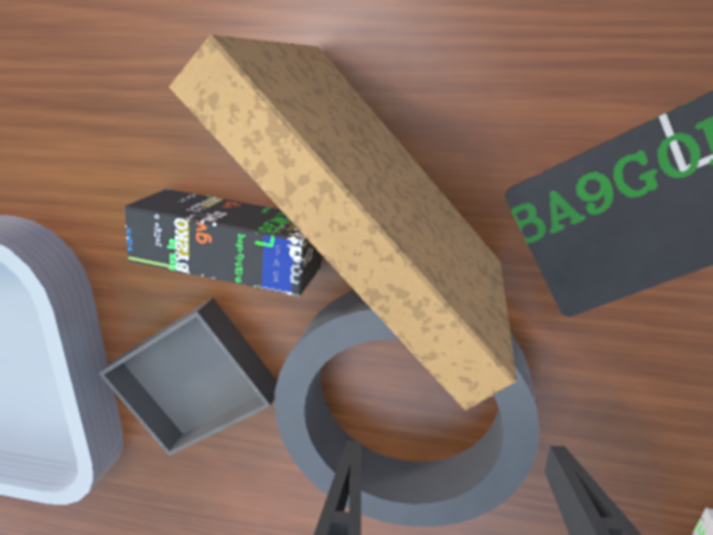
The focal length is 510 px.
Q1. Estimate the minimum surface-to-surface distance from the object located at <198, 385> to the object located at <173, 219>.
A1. 0.02 m

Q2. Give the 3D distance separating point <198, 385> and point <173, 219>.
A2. 0.09 m

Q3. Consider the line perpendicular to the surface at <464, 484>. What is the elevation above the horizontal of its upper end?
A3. 1°

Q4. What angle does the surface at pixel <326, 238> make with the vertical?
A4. 90°

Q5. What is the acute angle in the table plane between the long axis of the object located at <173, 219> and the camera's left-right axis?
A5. 7°

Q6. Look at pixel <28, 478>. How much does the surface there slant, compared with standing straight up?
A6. 0°

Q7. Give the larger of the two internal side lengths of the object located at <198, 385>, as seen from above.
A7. 0.06 m

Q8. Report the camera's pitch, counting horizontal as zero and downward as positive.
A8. 65°

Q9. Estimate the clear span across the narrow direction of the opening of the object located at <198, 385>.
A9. 0.05 m

